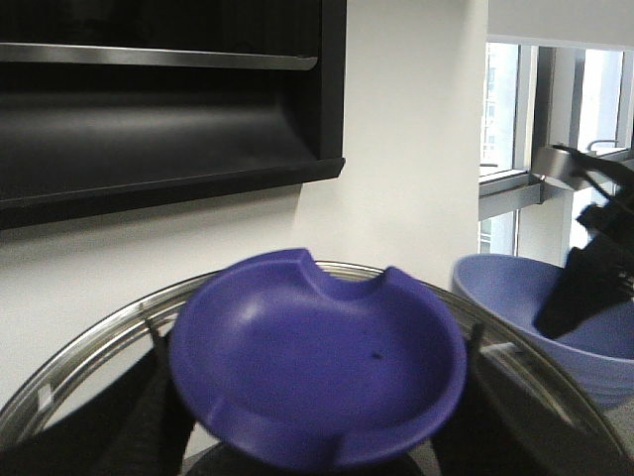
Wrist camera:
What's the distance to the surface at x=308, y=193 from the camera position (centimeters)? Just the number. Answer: 61
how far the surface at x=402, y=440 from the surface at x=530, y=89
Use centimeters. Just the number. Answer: 164
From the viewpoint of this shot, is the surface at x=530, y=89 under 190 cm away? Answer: Yep
